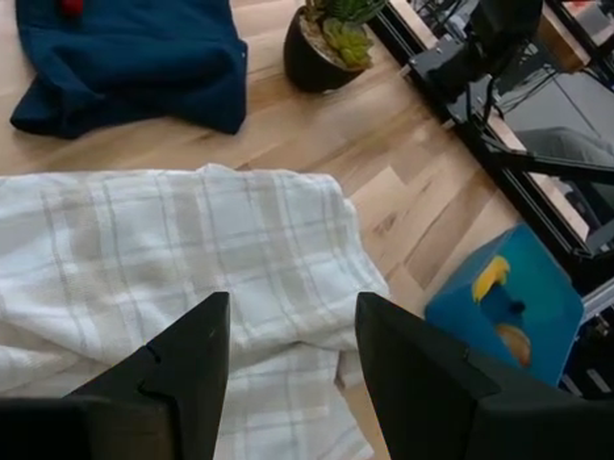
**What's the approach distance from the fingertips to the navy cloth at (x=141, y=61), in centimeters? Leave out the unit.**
28.7

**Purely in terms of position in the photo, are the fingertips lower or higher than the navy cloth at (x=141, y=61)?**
lower

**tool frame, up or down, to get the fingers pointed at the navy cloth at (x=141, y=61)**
up

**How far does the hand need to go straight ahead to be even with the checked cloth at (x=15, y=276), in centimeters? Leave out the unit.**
13.3

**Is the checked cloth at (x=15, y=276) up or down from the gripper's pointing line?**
down

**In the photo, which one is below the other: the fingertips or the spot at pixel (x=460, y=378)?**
the spot at pixel (x=460, y=378)

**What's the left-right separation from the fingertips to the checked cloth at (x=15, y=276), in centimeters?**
left by 15.8

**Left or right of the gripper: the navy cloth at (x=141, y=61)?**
left

